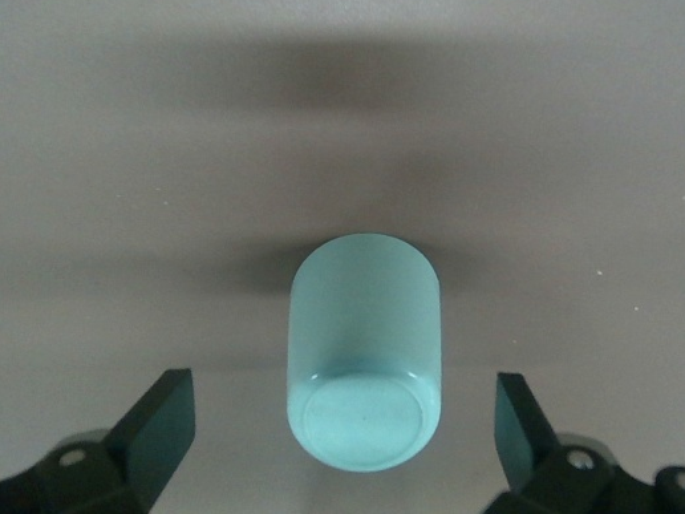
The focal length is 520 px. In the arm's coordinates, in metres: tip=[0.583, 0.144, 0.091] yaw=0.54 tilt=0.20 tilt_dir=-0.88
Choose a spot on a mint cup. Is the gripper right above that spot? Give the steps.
Mint cup: pixel (364, 355)
Going straight down, the gripper lands at: (351, 357)
Error right in the picture ≈ 0.005 m
Error up in the picture ≈ 0.001 m
Picture right, in the arm's axes = (cos(yaw), sin(yaw)) = (cos(0.54), sin(0.54)) = (0.858, 0.514)
Picture up, in the arm's axes = (-sin(yaw), cos(yaw)) = (-0.514, 0.858)
Move = error right × picture right + error up × picture up = 0.005 × (0.858, 0.514) + 0.001 × (-0.514, 0.858) = (0.004, 0.003) m
Goal = tip + move = (0.583, 0.144) + (0.004, 0.003) = (0.587, 0.147) m
Distance to move = √(0.004² + 0.003²) = 0.005 m
Lined up (within 0.02 m)? 0.005 < 0.02, so yes
